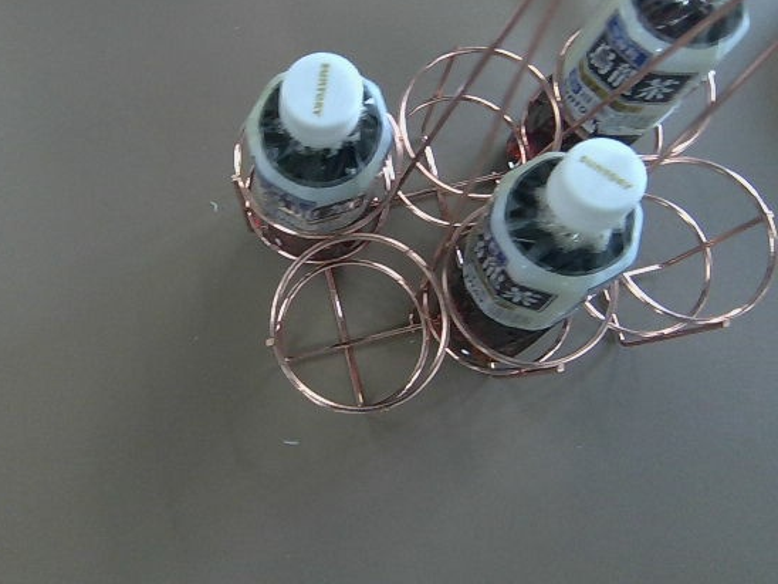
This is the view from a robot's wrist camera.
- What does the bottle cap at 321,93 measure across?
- about 3.6 cm
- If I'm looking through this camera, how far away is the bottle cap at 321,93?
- about 28.8 cm
